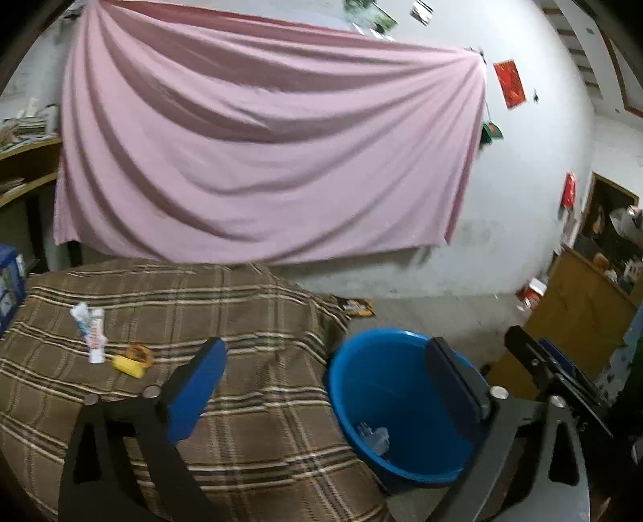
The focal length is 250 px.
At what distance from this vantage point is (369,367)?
385 mm

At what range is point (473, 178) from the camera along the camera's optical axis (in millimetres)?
1127

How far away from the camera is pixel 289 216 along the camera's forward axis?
2.885 ft

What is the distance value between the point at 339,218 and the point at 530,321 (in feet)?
2.759

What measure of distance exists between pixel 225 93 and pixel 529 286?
112.92 inches

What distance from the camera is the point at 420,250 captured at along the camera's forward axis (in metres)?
1.264

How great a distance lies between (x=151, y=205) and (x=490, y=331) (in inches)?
74.38

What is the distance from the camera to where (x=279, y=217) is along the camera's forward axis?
86.8cm

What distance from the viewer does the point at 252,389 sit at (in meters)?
0.191

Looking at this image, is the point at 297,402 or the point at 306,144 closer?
the point at 297,402

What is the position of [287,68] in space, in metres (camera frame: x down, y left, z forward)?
(-0.678, 0.116, 0.616)

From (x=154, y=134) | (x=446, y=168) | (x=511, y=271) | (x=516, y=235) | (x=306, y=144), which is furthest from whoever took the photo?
(x=511, y=271)

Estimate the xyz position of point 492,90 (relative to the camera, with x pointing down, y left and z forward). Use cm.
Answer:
(-102.4, -96.1, 86.1)

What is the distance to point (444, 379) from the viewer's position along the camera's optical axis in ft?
0.278

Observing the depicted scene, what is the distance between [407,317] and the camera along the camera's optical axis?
1.243m

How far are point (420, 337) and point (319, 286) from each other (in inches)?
32.12

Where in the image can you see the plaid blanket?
[248,321]

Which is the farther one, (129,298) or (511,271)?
(511,271)
